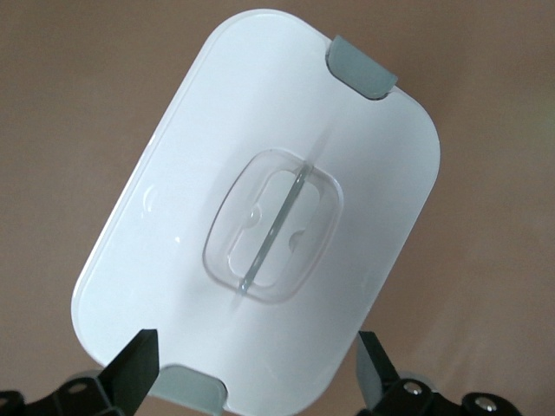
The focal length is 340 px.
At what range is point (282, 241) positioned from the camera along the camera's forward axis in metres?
0.29

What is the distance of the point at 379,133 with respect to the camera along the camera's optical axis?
11.82 inches

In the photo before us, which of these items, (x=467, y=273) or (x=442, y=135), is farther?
(x=467, y=273)

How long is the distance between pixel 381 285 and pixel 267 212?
133mm

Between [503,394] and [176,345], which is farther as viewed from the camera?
[503,394]

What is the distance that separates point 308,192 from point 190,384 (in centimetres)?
19.3

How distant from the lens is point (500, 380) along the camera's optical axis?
40.2 centimetres

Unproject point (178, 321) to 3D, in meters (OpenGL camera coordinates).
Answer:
(-0.086, -0.093, -0.282)

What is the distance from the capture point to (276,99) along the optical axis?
10.95 inches

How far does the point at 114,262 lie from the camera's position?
10.48 inches

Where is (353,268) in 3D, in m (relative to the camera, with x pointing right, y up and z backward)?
(0.068, -0.052, -0.311)

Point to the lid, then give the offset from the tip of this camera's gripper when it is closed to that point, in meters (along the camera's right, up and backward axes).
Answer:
(173, 234), offset (-0.076, 0.044, -0.110)

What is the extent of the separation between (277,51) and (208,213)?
14.4 cm

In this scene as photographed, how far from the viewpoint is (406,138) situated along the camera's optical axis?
307 millimetres

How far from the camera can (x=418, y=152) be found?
1.026ft

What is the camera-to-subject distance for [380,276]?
0.32m

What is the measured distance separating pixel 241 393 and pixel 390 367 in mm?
222

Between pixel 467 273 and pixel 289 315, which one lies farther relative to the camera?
pixel 467 273
